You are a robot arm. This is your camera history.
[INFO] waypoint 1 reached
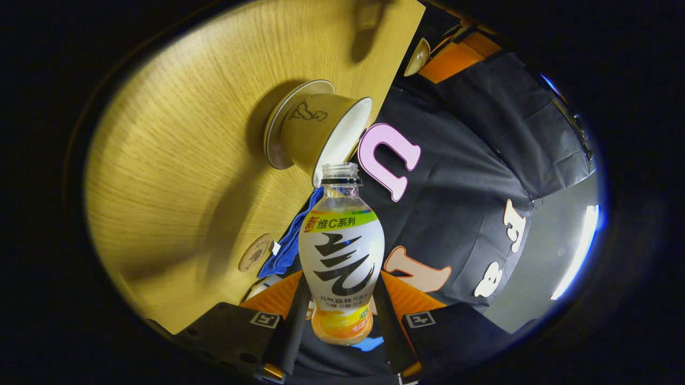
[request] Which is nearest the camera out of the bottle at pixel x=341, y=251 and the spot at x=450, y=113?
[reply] The bottle at pixel x=341, y=251.
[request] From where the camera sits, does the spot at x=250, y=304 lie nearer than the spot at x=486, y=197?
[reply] Yes.
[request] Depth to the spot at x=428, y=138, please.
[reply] 0.652 m.
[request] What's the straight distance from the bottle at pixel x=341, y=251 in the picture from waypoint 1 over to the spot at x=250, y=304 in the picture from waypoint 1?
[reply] 0.072 m.
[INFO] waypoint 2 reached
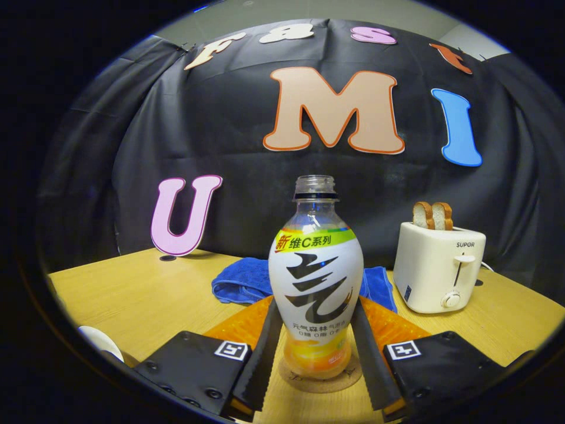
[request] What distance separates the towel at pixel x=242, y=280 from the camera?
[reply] 0.325 m.
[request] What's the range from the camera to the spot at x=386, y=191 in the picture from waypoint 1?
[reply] 0.666 m.
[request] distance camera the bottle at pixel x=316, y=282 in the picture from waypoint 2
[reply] 0.091 m.
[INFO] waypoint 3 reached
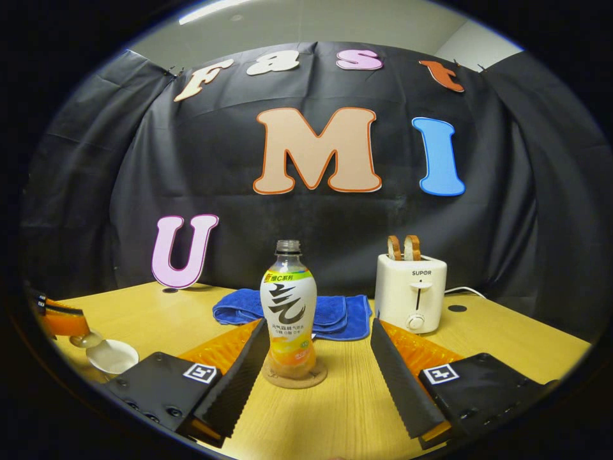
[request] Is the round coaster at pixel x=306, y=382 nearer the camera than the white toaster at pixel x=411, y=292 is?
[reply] Yes.
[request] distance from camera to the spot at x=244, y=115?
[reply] 0.591 m.
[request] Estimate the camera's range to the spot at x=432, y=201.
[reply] 0.529 m.
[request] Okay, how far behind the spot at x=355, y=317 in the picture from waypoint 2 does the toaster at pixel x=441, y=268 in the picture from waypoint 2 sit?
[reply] 0.094 m.
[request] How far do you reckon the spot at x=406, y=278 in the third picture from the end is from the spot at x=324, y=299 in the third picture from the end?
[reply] 0.624 m.
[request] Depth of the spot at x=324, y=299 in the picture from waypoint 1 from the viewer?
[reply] 0.102 m.
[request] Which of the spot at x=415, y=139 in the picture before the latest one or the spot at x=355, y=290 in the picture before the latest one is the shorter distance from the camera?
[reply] The spot at x=355, y=290 in the picture before the latest one.
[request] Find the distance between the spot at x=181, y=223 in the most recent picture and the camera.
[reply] 0.644 m.
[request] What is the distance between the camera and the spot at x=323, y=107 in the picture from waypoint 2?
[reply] 0.431 m.
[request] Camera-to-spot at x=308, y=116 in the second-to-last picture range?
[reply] 0.447 m.
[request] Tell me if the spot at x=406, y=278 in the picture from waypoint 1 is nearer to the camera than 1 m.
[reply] Yes.
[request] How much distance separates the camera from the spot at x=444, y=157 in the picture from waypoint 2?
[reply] 0.359 m.
